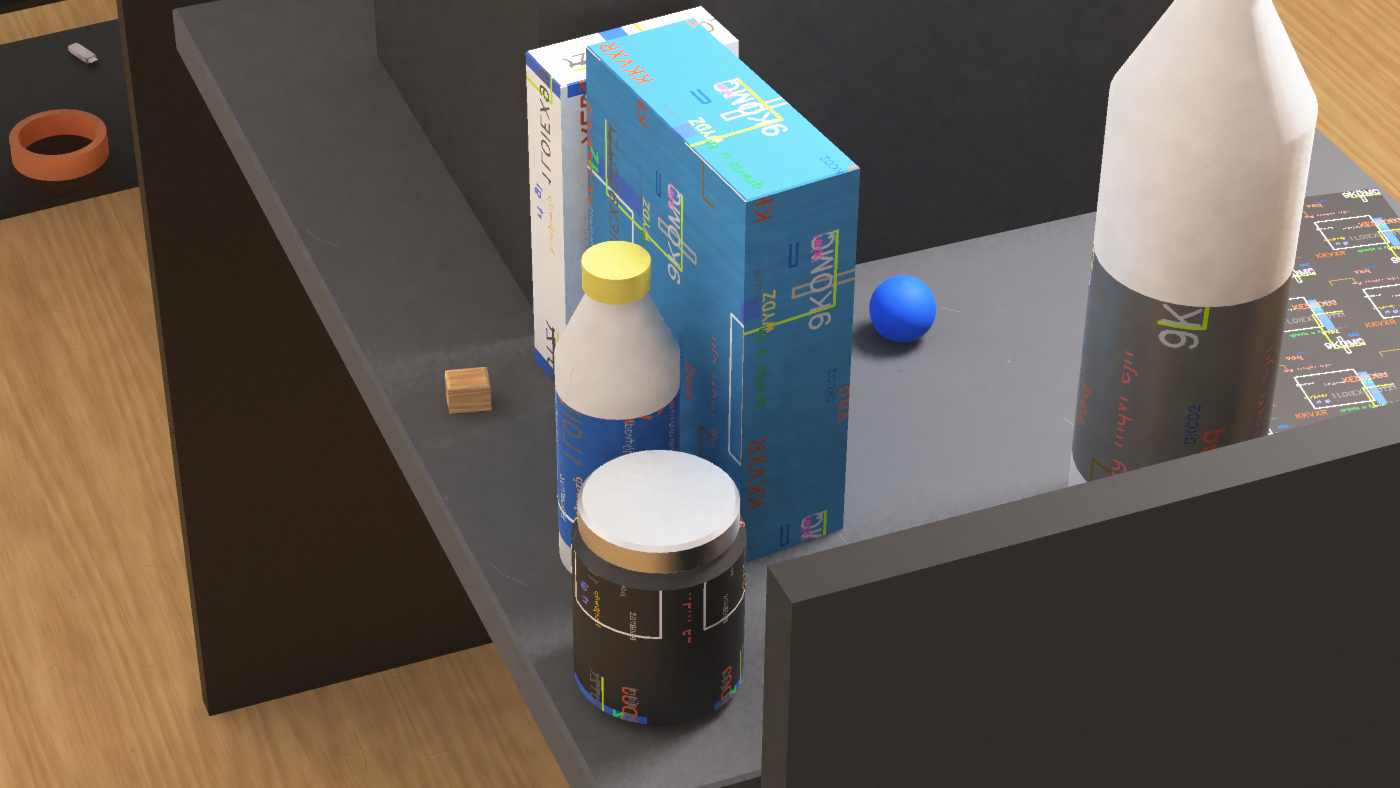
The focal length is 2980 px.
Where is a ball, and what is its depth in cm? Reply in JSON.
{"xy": [902, 308], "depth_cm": 149.9}
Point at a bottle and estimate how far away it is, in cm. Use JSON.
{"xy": [612, 375], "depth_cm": 129.7}
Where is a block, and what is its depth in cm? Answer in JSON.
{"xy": [468, 390], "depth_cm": 146.2}
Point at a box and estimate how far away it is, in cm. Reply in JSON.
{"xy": [735, 264], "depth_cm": 128.6}
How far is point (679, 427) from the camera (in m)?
1.341
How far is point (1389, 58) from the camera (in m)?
3.080
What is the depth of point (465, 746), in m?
2.246
